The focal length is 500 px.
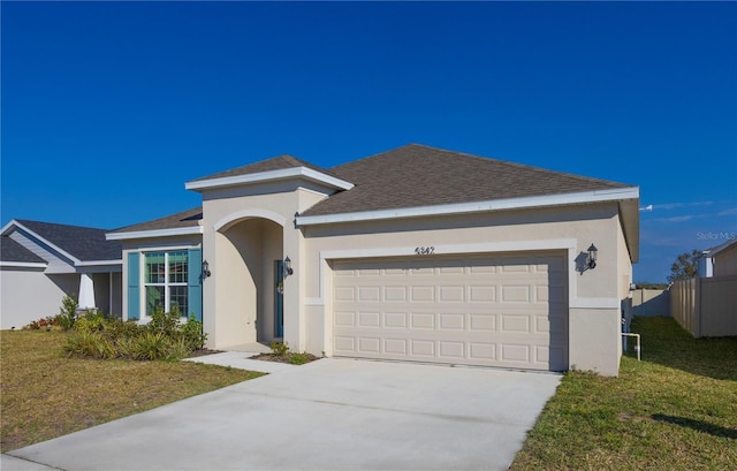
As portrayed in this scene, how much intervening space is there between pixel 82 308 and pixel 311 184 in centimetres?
1075

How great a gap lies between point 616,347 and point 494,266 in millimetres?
2591

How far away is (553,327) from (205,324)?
8615 mm

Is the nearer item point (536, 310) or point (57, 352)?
point (536, 310)

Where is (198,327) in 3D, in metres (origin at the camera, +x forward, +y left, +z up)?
(12.88, 4.39, -2.38)

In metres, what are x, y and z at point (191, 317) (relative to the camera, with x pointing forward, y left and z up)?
(13.10, 4.64, -2.15)

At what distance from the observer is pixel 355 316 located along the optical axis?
11453mm

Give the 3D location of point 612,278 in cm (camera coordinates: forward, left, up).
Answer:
(885, -432, -76)

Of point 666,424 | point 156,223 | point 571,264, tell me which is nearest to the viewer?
point 666,424

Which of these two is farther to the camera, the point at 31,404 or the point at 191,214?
the point at 191,214

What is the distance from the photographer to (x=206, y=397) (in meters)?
7.90

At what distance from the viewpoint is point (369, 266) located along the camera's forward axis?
37.3 ft

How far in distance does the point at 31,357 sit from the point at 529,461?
39.7 ft

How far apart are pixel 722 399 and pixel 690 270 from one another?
4148 centimetres

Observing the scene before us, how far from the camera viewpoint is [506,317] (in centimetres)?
979

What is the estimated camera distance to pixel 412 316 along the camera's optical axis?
10.8 meters

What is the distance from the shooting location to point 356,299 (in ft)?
37.7

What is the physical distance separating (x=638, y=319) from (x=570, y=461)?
21766 mm

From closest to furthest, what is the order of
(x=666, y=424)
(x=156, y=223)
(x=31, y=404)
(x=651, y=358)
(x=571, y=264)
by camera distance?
1. (x=666, y=424)
2. (x=31, y=404)
3. (x=571, y=264)
4. (x=651, y=358)
5. (x=156, y=223)

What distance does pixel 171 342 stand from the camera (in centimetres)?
1191

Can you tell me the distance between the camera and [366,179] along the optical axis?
13.8 m

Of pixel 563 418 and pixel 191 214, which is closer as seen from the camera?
pixel 563 418

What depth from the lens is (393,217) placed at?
1070cm
